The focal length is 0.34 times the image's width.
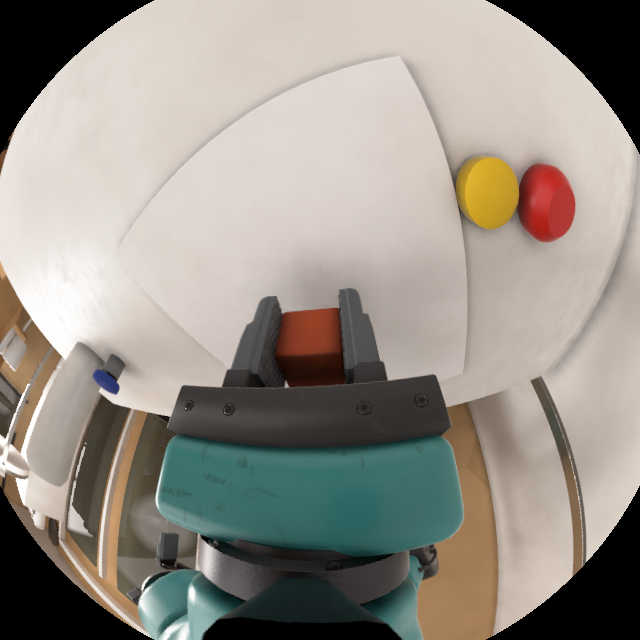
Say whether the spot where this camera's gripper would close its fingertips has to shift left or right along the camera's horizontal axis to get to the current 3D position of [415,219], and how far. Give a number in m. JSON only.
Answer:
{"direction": "right", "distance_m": 0.067}

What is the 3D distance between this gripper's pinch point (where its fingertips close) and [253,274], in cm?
5.8

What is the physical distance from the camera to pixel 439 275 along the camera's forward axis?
0.496ft

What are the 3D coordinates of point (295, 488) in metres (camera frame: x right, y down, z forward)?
(-0.006, 0.043, 0.043)

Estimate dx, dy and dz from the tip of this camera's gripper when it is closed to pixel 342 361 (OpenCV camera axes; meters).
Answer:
(0.016, 0.022, -0.026)

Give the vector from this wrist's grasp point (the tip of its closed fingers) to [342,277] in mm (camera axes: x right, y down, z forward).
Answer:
(21, -29, 23)

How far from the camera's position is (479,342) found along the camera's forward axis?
0.215 metres

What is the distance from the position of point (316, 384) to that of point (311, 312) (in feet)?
0.135

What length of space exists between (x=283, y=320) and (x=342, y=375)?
1.76 inches

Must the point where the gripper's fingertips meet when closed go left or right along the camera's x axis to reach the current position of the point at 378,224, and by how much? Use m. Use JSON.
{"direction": "right", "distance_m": 0.042}

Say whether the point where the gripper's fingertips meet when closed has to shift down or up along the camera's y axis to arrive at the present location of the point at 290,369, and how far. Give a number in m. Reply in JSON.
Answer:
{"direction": "down", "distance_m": 0.027}

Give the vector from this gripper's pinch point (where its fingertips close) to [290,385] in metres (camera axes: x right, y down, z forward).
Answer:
(-0.012, 0.040, -0.010)

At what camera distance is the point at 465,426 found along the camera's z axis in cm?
97.1

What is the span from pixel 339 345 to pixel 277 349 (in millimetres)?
31

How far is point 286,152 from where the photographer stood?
0.096 m

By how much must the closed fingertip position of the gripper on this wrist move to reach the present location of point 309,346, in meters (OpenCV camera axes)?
(0.000, 0.015, -0.026)

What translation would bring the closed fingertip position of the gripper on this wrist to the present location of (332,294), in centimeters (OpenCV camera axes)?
(1.4, -1.8, 3.4)

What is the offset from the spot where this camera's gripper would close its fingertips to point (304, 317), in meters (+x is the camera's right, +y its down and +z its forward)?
(-0.004, 0.000, -0.010)

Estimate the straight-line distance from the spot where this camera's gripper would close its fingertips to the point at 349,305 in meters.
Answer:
0.033

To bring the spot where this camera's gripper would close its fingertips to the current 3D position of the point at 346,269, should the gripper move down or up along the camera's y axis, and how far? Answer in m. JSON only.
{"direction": "up", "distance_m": 0.034}
